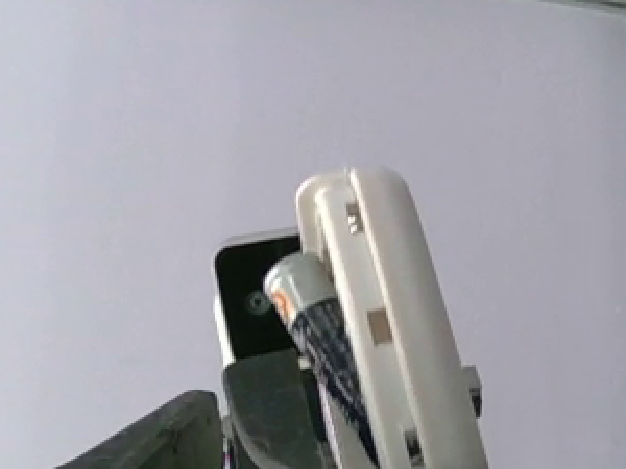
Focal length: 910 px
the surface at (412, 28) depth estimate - 0.863 m
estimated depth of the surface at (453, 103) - 0.847 m
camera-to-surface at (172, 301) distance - 0.770 m
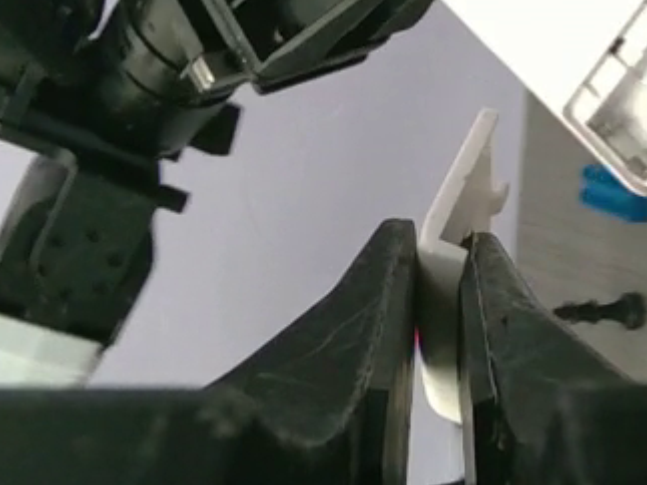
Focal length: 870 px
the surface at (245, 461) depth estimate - 0.035 m
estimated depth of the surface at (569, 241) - 0.665 m
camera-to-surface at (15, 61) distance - 0.331 m
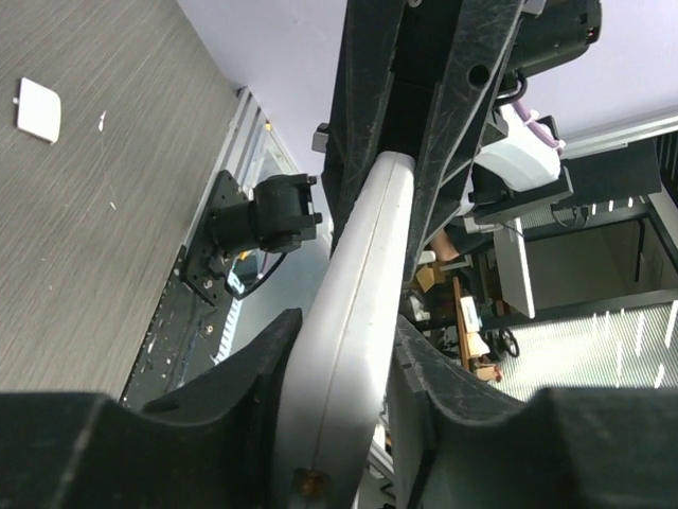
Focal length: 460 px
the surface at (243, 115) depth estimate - 0.758 m
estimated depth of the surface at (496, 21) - 0.165 m
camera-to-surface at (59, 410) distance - 0.036 m
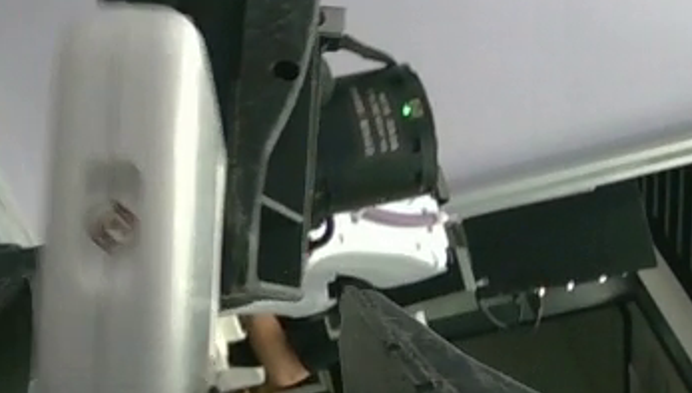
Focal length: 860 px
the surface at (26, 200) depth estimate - 0.870 m
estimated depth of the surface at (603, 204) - 1.082 m
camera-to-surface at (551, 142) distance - 0.941 m
